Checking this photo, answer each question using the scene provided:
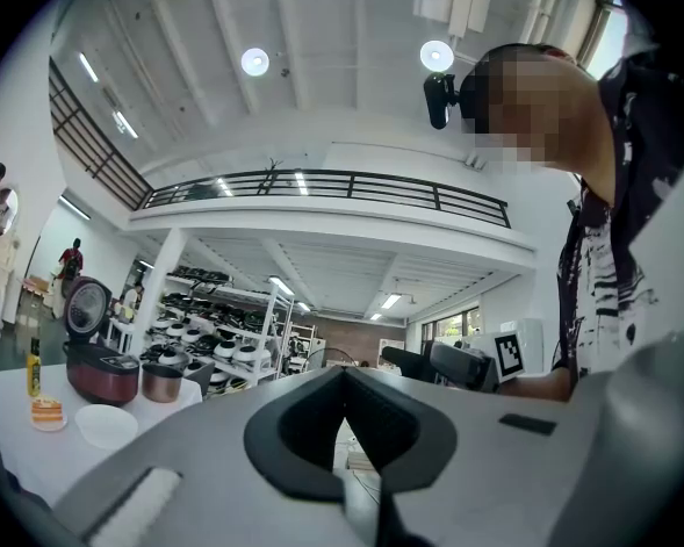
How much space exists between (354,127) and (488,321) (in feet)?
15.464

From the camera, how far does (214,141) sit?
3.766m

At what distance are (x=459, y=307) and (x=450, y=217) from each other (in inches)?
112.73

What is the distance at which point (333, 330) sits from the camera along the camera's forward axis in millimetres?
7404

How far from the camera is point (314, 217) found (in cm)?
210.0

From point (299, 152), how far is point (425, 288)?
5433mm

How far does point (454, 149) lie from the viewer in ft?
9.897

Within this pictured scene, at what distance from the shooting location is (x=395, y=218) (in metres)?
2.014

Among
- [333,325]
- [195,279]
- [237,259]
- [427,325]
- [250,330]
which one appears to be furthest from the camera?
[333,325]

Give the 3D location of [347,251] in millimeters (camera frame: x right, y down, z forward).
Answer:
(98, -370, 2914)

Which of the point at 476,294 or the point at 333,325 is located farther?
the point at 333,325

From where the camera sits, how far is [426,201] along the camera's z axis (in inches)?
97.07

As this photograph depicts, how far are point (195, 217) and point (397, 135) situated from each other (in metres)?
4.134

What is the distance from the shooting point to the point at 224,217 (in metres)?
2.207

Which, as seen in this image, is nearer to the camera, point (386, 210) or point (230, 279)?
point (386, 210)

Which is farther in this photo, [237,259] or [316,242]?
[237,259]

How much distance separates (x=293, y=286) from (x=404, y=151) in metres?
4.280

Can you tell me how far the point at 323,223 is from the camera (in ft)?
6.770

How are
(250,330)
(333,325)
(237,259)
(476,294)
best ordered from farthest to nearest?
(333,325), (237,259), (476,294), (250,330)

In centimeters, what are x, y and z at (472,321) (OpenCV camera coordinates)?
(314.4, 112.4, 359.6)

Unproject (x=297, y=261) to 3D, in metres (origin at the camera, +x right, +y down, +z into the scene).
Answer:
(-0.923, -0.248, 3.604)

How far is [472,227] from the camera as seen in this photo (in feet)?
6.238

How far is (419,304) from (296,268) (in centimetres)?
379.8
